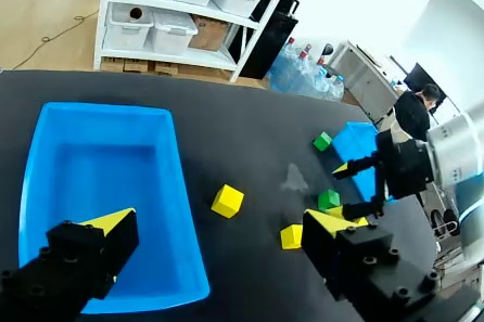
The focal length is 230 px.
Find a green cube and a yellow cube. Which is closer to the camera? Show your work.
Green cube: at (330, 200), depth ~ 36.2 cm
Yellow cube: at (228, 200), depth ~ 29.0 cm
Depths: 29.0 < 36.2
Closer: yellow cube
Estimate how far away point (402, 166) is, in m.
0.241
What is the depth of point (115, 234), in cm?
8.5
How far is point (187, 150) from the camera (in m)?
0.352
